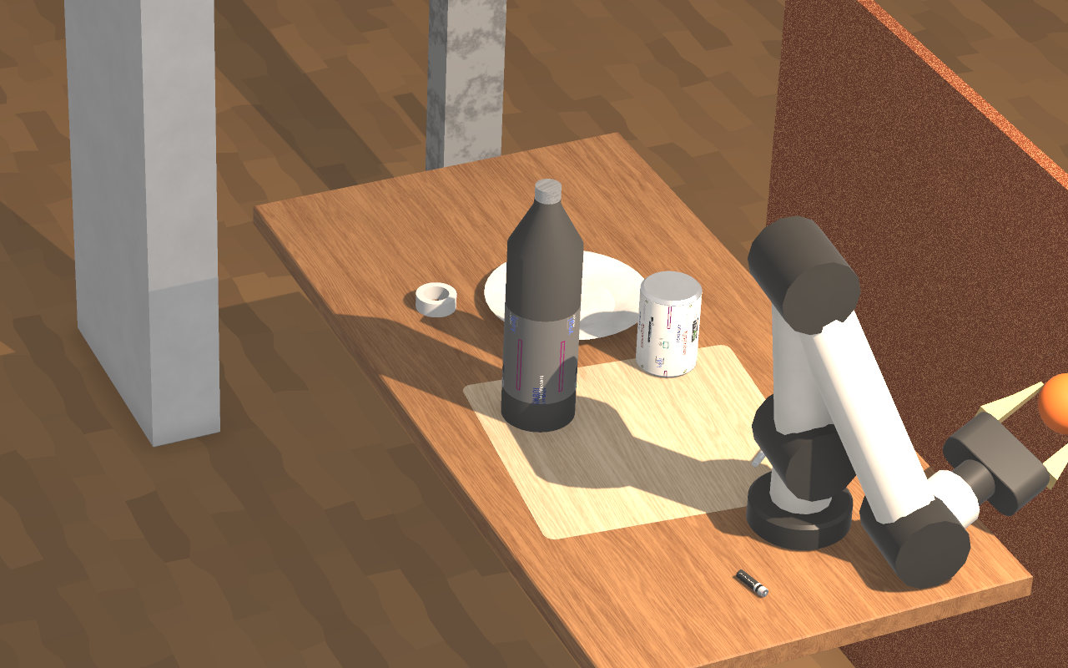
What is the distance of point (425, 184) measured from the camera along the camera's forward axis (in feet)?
14.937

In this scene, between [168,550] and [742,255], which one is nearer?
[168,550]

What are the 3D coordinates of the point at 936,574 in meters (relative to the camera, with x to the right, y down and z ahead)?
(0.445, 0.266, 3.860)

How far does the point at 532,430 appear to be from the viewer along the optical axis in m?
4.092

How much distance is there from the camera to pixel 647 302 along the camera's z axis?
13.616ft

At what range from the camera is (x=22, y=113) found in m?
6.140

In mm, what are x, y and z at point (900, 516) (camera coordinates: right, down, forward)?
(403, 200, 3839)

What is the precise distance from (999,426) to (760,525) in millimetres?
295

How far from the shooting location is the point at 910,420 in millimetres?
4625

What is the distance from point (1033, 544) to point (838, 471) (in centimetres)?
59.9

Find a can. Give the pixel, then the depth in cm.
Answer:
[668, 324], 415.2 cm

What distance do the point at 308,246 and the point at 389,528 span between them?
0.851m

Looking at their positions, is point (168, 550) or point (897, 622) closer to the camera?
point (897, 622)

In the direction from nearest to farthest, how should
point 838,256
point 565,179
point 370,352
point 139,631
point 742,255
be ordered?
point 838,256 < point 370,352 < point 565,179 < point 139,631 < point 742,255

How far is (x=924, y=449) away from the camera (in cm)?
460.6

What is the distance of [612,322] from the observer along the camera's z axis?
427.7 cm

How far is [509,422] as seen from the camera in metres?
4.105

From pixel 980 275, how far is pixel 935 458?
31.9 centimetres
